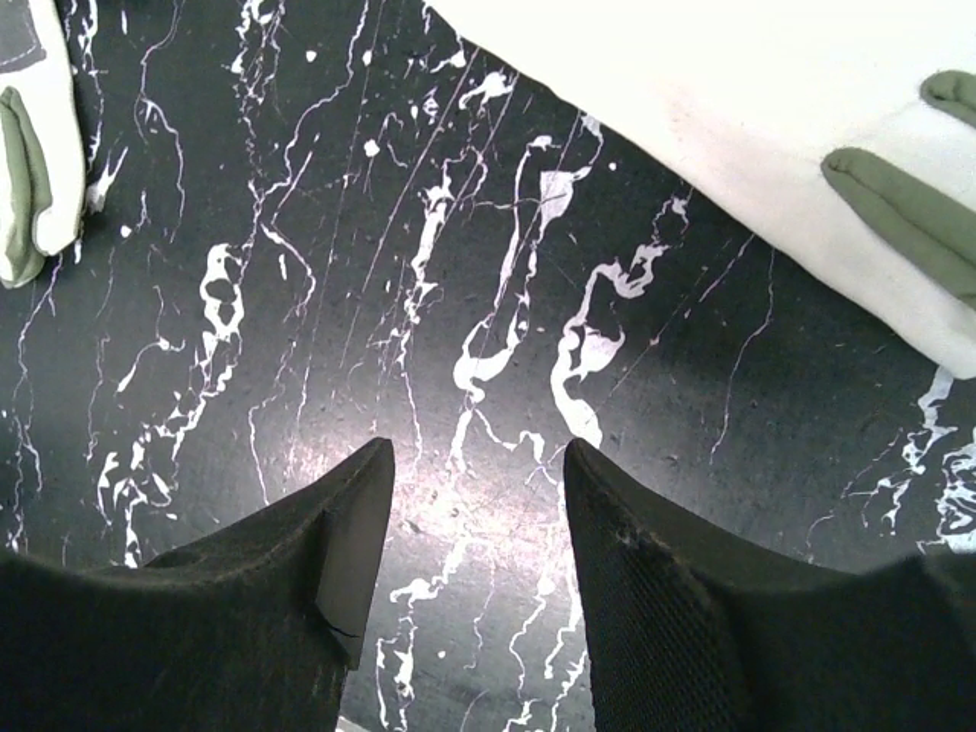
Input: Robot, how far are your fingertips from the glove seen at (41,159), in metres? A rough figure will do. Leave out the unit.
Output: 0.28
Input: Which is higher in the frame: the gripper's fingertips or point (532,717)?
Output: the gripper's fingertips
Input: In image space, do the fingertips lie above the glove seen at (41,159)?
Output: no
